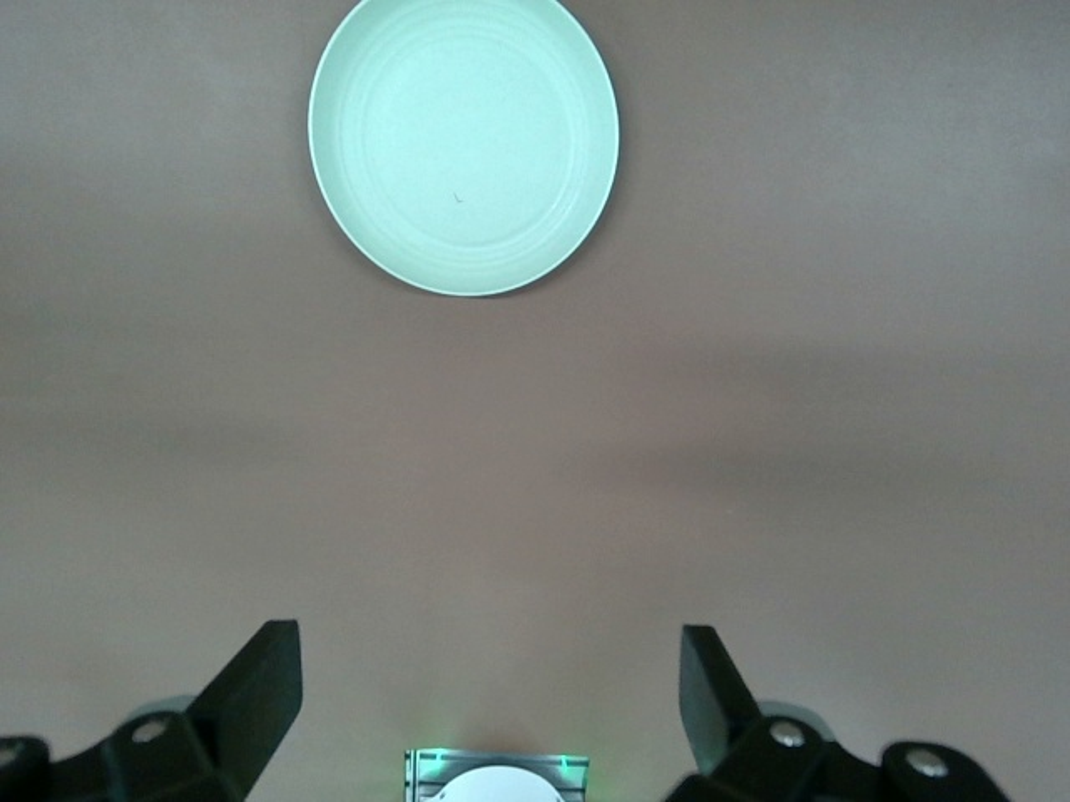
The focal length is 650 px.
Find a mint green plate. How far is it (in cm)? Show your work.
Position in the image: (465, 129)
Edges: (311, 147), (617, 147)
Span in pixels = 617 - 311 = 306 px
True span ≈ 22.8 cm
Depth = focal length · true span / span in pixels = 650 · 22.8 / 306 = 48.4 cm
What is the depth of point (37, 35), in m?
0.47
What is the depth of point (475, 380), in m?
0.55
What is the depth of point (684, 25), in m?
0.47
